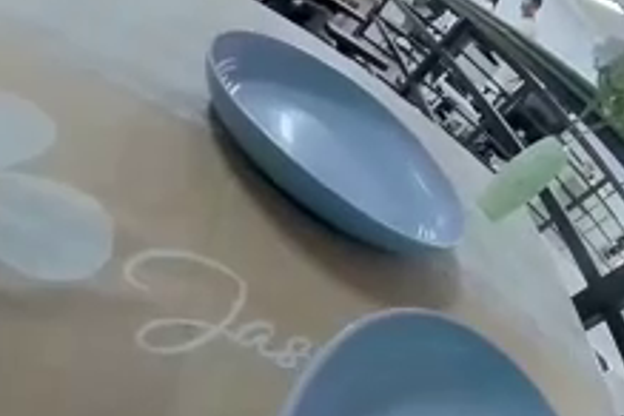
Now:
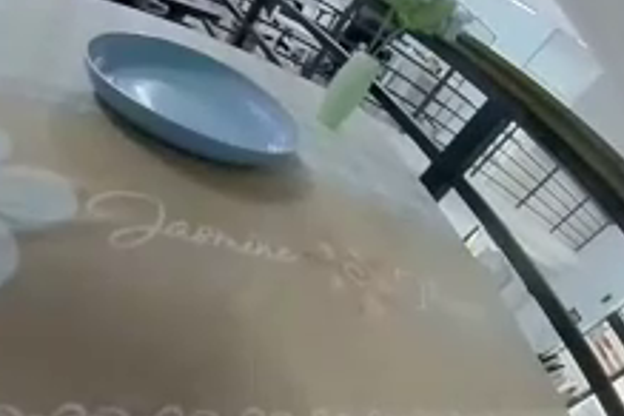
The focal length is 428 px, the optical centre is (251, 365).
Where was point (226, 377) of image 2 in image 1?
out of view
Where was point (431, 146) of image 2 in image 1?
[592, 268]
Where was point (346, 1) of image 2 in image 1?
[515, 84]
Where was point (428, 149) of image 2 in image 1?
[588, 270]
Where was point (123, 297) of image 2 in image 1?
out of view
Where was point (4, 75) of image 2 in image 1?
[97, 51]
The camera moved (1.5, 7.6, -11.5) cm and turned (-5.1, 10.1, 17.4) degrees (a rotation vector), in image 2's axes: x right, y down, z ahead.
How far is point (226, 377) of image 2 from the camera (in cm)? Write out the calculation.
Match in image 1: out of view, so can't triangulate
Depth by eye ~ 25.4 cm
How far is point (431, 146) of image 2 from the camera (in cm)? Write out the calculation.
Match in image 1: (592, 268)
Lens distortion: too large to triangulate
Depth by eye ~ 82.3 cm
